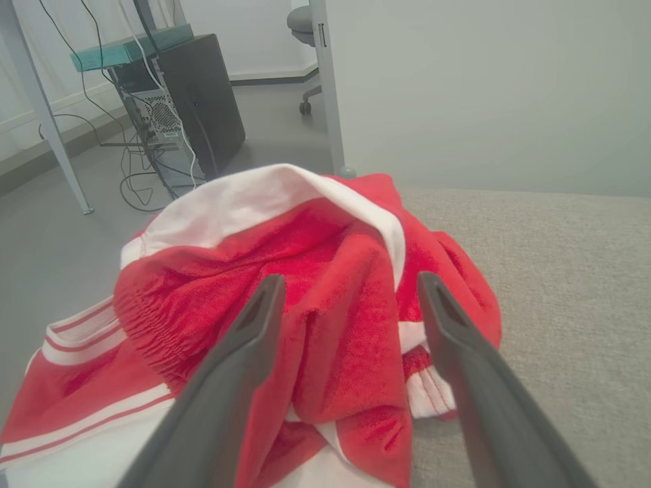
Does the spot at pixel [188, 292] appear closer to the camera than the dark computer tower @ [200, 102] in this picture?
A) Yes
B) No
A)
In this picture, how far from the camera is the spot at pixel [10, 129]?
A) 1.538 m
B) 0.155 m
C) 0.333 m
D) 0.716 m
A)
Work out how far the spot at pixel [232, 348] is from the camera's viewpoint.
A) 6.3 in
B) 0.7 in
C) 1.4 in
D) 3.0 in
D)
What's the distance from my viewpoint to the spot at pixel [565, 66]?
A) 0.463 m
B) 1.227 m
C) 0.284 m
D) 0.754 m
A)
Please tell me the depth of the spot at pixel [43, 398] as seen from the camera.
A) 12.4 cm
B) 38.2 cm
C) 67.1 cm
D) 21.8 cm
D)
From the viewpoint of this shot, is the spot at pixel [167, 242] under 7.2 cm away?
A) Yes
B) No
B)
